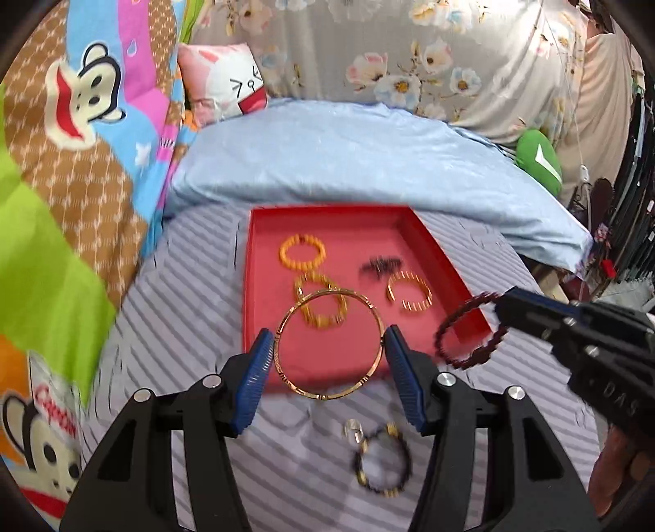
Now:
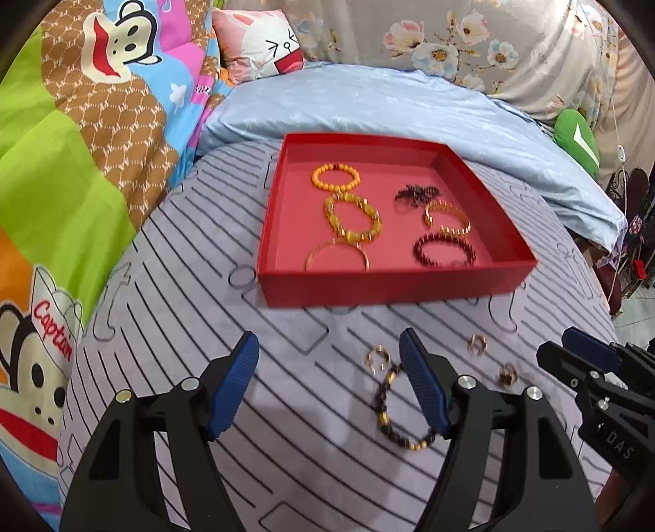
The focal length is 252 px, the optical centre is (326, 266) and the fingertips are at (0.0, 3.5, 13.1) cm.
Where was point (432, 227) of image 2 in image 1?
[394, 304]
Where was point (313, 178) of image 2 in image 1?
[281, 255]
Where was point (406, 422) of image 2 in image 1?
[380, 478]
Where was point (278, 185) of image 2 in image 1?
[250, 267]
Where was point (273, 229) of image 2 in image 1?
[250, 317]
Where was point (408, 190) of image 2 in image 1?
[371, 265]
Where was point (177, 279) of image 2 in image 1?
[166, 369]
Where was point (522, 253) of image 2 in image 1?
[479, 325]
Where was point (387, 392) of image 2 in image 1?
[362, 457]
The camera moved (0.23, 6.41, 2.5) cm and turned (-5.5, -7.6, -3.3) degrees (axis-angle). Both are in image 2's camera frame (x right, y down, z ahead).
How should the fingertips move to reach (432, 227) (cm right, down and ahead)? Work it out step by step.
In image 1: (394, 304)
Lens distortion: small
Corrected for the turn = (394, 304) rotated by (5.5, 7.6, 3.3) degrees = (429, 286)
Disparity in y = 286 - 227 = 59 px
Pixels from centre = 286 - 266 = 20 px
Depth = (focal length * move down - pixels from centre * move ahead) / disparity = (252 * 6.41 - 20 * 2.5) / 59 = (1615.32 - 50) / 59 = 1565.32 / 59 = 26.5 cm
Right of the camera: about 12.0 cm
Down from the camera: about -4.4 cm
Offset = (right, down, depth) - fingertips = (12.0, -4.4, 26.5) - (0.0, 3.5, 13.1) = (12.0, -7.9, 13.4) cm
Would the fingertips close on that exact spot? no
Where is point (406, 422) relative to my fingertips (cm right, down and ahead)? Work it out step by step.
In image 1: (380, 478)
Lens distortion: too large to triangulate
Estimated depth: about 14.6 cm
Right of the camera: about 5.6 cm
Down from the camera: about 11.0 cm
Offset = (right, down, depth) - fingertips = (5.6, 11.0, 14.6) - (0.0, 3.5, 13.1) = (5.6, 7.5, 1.5) cm
Would the fingertips close on that exact spot? no
